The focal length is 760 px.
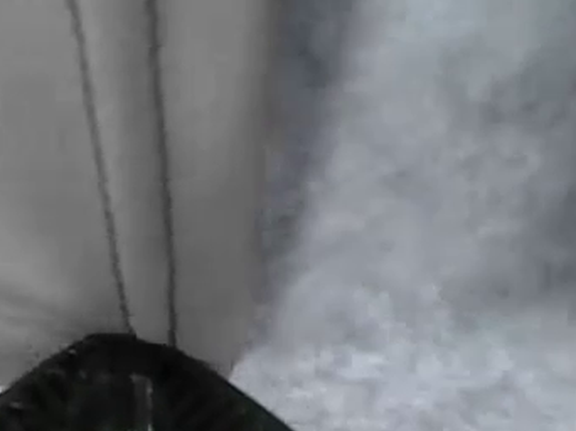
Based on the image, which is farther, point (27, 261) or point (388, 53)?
point (27, 261)

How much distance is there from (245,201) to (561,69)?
3.9 centimetres

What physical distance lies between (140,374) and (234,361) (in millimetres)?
15

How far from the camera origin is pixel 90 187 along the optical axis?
100 mm

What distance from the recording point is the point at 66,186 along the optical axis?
100 millimetres

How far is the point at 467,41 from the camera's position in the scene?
8.7cm

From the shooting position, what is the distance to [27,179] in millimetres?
100

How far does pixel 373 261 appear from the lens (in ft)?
0.356

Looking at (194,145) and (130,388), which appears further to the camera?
(130,388)

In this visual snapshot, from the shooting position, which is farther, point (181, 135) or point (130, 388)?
point (130, 388)

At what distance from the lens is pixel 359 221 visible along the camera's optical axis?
104 millimetres

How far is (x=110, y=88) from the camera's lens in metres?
0.090

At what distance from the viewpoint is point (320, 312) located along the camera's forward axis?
0.379 feet

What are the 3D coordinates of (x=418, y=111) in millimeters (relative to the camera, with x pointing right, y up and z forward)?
(15, 12, 93)

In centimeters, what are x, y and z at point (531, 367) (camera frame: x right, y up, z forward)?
(3.6, -2.3, 12.1)

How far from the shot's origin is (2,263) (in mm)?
110

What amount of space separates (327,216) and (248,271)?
0.014m

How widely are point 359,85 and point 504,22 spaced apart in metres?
0.016

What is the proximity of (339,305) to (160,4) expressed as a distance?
52mm

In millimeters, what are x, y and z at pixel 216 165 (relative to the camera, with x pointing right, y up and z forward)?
(-9, 6, 97)

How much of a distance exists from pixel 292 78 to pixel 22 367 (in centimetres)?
7.1
